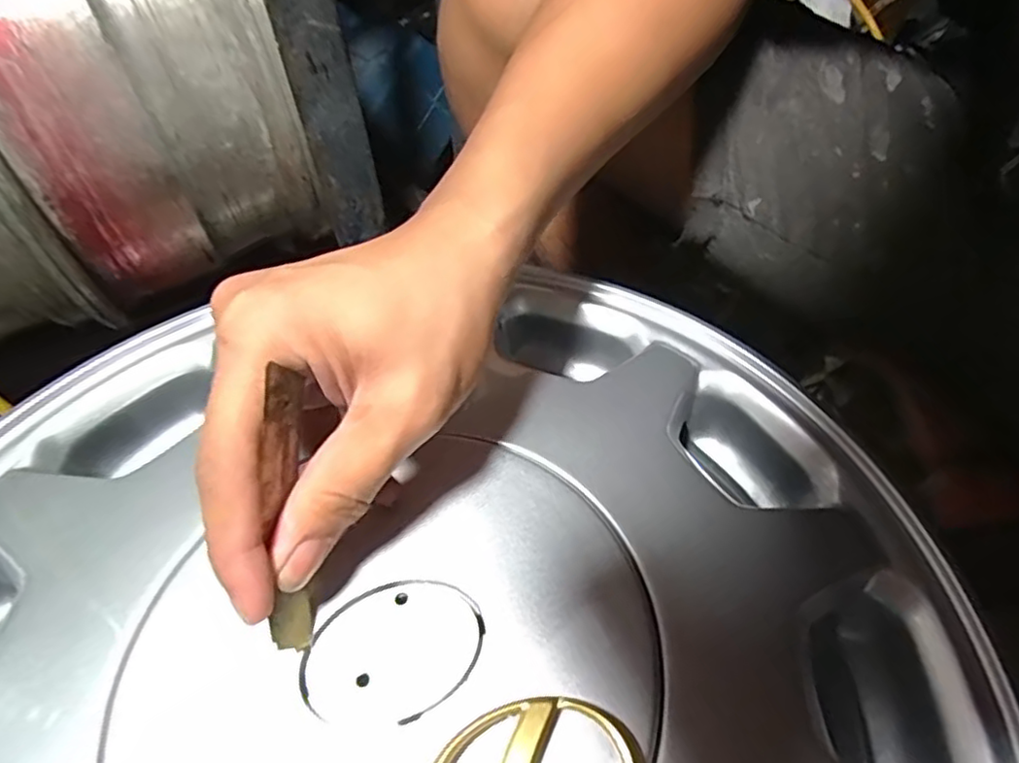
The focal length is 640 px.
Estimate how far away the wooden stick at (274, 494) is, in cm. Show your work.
Edge pixels: (279, 366), (290, 649)
Actual span: about 8.8 cm
Span in pixels = sqrt((290 - 279)^2 + (649 - 366)^2) = 283 px
Depth = focal length * actual span / span in pixels = 640 * 8.8 / 283 = 19.9 cm
